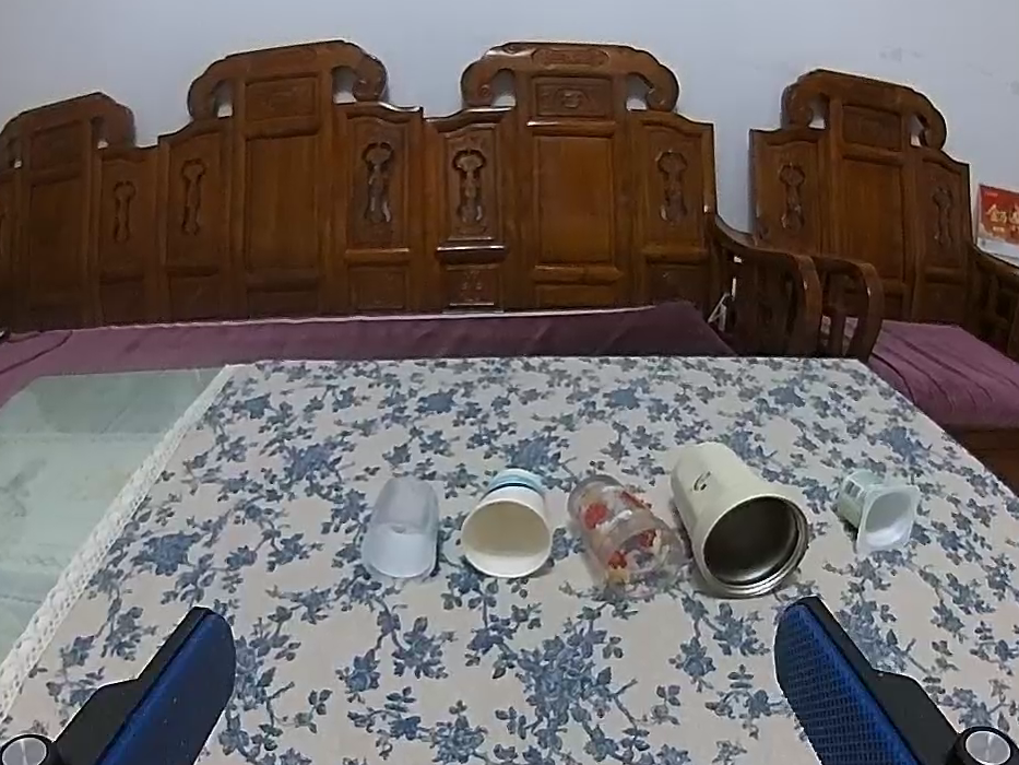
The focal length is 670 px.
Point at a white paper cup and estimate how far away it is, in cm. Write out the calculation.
Location: (506, 537)
Endpoints: (464, 523), (548, 523)
Apparent size = 548 − 464 = 84 px
Real size ≈ 6.6 cm
Distance from the camera = focal length × real size ÷ apparent size = 670 × 6.6 ÷ 84 = 52.6 cm
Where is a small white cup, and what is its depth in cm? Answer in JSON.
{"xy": [876, 507], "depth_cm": 54.4}
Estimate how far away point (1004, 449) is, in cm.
110.4
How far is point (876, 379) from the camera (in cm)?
91.8
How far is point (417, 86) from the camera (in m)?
1.51
